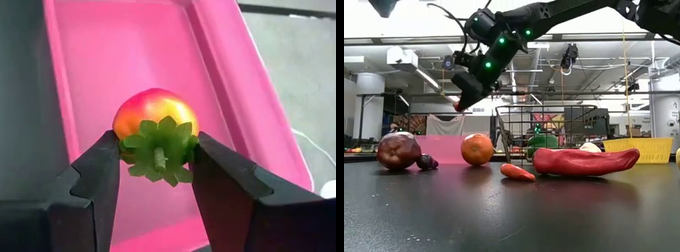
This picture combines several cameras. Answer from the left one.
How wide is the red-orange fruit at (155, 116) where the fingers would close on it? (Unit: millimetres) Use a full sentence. The red-orange fruit at (155, 116) is roughly 31 mm across.
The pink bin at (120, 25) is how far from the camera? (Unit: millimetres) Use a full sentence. The pink bin at (120, 25) sits 295 mm from the camera.
